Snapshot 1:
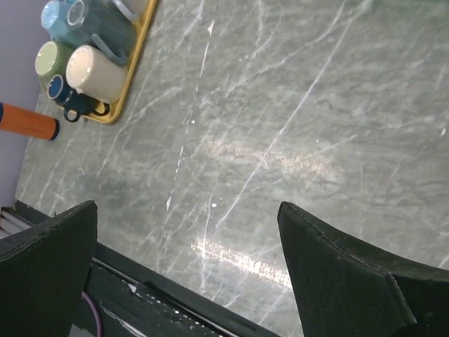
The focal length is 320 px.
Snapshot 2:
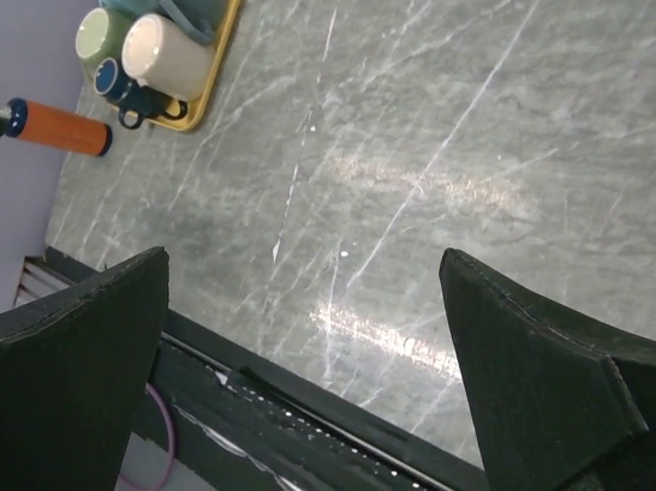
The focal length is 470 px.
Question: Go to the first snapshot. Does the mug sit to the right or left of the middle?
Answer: Left.

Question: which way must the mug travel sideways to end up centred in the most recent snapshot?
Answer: Right.

